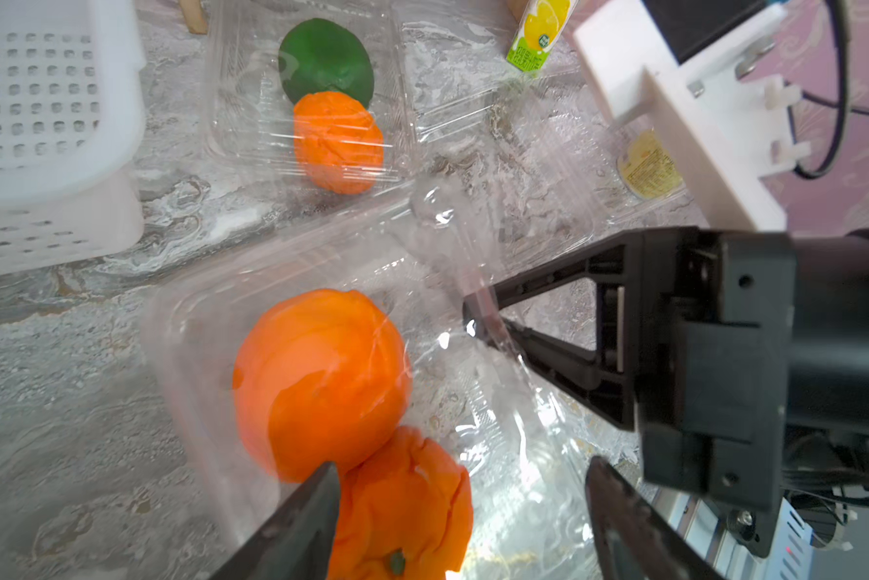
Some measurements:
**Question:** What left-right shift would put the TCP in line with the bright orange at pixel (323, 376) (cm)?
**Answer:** I need to move sideways to line up with the bright orange at pixel (323, 376), and the move is 5.4 cm to the left.

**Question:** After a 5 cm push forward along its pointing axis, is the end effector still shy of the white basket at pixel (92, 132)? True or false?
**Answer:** true

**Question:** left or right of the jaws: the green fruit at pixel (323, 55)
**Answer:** In this image, the green fruit at pixel (323, 55) sits on the gripper's left.

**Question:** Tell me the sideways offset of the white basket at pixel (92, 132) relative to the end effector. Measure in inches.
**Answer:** Laterally, the white basket at pixel (92, 132) lies away from the gripper tips by 5.8 in to the left.

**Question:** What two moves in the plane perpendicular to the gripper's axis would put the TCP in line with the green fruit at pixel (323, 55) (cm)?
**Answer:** To line the gripper up with the green fruit at pixel (323, 55) in its own frame, it should move 10.7 cm to the left and 12.3 cm up.

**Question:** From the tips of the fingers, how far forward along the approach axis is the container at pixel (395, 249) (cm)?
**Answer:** Along where the gripper points, the separation between its tips and the container at pixel (395, 249) is 19.4 cm.

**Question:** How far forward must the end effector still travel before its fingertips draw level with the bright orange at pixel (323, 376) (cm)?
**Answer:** Along the tool axis, the bright orange at pixel (323, 376) sits beyond the tool tip by 3.6 cm.

